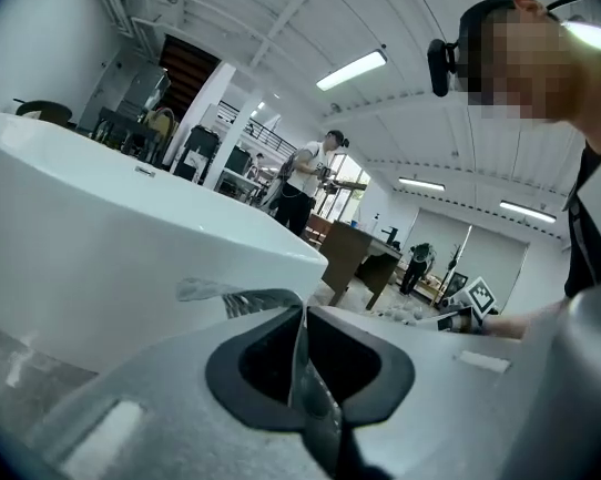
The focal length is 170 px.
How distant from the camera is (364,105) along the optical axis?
2371 millimetres

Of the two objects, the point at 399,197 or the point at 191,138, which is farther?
the point at 399,197

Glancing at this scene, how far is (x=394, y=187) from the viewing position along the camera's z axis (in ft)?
17.103

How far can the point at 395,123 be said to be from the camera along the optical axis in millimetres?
2457

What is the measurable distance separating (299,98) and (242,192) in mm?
2367

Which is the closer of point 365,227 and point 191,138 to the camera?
point 365,227

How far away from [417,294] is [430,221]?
2.326 m

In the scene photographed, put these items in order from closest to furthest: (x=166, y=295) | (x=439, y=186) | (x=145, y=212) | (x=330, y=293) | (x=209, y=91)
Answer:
(x=145, y=212)
(x=166, y=295)
(x=330, y=293)
(x=209, y=91)
(x=439, y=186)

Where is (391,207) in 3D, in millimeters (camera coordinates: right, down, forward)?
(3151, -1073, 5288)

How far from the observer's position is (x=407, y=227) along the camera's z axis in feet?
16.191

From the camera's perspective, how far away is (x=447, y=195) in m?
3.816

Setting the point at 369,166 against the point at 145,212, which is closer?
the point at 145,212

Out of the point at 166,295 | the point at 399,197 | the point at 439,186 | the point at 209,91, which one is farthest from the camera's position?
the point at 399,197

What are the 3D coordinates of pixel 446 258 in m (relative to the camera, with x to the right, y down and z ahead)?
(4.353, 0.644, 4.113)

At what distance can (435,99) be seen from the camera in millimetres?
1367

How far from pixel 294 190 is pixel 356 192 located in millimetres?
4401

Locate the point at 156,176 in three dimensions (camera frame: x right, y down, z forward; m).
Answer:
(-0.659, -0.277, 0.597)

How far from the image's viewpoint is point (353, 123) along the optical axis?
313.3 centimetres

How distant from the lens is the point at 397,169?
382.2 cm

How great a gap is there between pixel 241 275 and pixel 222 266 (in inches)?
2.04

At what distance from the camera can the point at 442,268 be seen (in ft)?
13.618

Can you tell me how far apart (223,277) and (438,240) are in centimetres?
594.9

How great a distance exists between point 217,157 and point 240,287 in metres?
3.004
